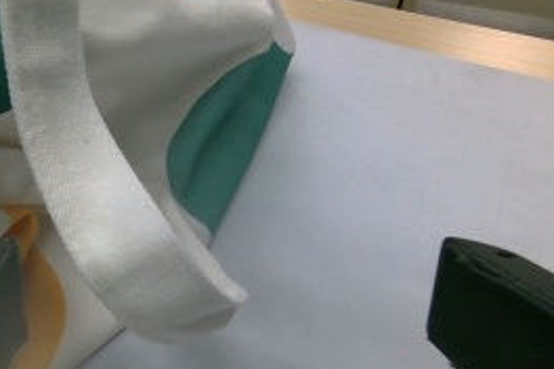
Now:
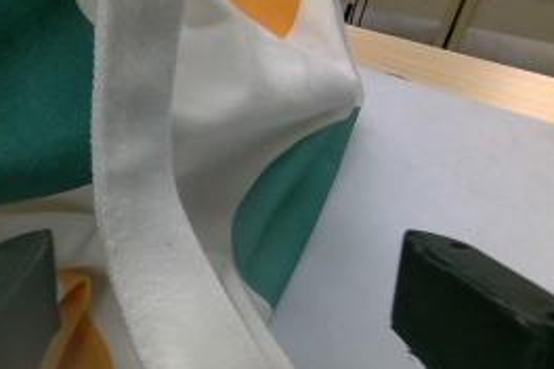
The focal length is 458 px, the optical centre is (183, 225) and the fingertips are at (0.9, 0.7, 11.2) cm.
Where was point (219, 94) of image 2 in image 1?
[131, 16]
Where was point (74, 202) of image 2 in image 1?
[8, 136]
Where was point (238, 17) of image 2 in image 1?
out of view
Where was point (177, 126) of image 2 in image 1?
[91, 42]
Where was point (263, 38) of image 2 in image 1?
out of view
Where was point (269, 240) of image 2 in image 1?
[203, 168]
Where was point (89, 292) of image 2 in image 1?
[36, 227]
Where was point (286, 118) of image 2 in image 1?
[204, 46]
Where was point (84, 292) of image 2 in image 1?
[31, 226]
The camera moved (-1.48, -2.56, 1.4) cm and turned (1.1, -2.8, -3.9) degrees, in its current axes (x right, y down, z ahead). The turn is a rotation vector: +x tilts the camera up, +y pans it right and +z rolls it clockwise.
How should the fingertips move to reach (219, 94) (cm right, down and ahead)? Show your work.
Same point in image 1: (131, 16)
Lens distortion: small
Without the rotation = (131, 16) rotated by (-1.1, 2.8, 3.9) degrees = (168, 25)
Disparity in y = 25 − 94 = -69 px
Pixels from centre = 25 − 225 = -200 px
Depth = (focal length × move down − pixels from centre × move ahead) / disparity = (458 × (-2.56) − (-200) × 1.4) / (-69) = (-1172.48 − (-280)) / (-69) = -892.48 / (-69) = 12.9 cm
Right of the camera = (x − centre x) × depth / focal length = (219 − 183) × 12.9 / 458 = 1.0 cm
Down from the camera = (y − centre y) × depth / focal length = (94 − 225) × 12.9 / 458 = -3.7 cm
From the fingertips = (right, down, depth) − fingertips = (1.0, -3.7, 12.9) − (0.9, 0.7, 11.2) = (0.1, -4.4, 1.7) cm
Between the fingers? no
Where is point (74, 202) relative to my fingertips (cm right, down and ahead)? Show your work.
Same point in image 1: (8, 136)
Lens distortion: small
Without the rotation = (8, 136) rotated by (-1.1, 2.8, 3.9) degrees = (40, 136)
Disparity in y = 136 − 202 = -66 px
Pixels from centre = 136 − 225 = -89 px
Depth = (focal length × move down − pixels from centre × move ahead) / disparity = (458 × (-2.56) − (-89) × 1.4) / (-66) = (-1172.48 − (-124.6)) / (-66) = -1047.88 / (-66) = 15.9 cm
Right of the camera = (x − centre x) × depth / focal length = (74 − 183) × 15.9 / 458 = -3.8 cm
Down from the camera = (y − centre y) × depth / focal length = (202 − 225) × 15.9 / 458 = -0.8 cm
From the fingertips = (right, down, depth) − fingertips = (-3.8, -0.8, 15.9) − (0.9, 0.7, 11.2) = (-4.7, -1.5, 4.7) cm
Between the fingers? no
